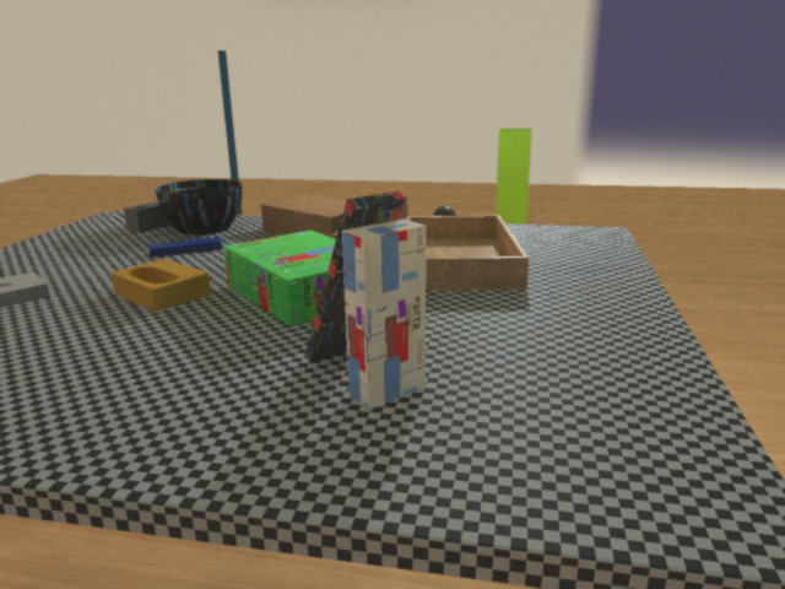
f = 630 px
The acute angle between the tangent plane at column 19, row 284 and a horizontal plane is 2°.
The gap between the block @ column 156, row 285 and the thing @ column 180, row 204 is 22 cm.
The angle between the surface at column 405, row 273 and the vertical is 0°.
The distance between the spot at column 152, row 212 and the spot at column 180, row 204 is 12 cm.
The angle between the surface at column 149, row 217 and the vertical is 0°.
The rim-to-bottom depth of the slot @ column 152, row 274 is 2 cm.
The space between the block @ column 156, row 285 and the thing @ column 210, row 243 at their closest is 12 cm.
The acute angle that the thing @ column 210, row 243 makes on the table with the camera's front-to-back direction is 71°.
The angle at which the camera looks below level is 20°.
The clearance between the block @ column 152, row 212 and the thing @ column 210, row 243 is 15 cm.
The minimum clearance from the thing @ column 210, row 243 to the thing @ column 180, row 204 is 7 cm.
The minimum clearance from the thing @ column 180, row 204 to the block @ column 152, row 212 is 1 cm.
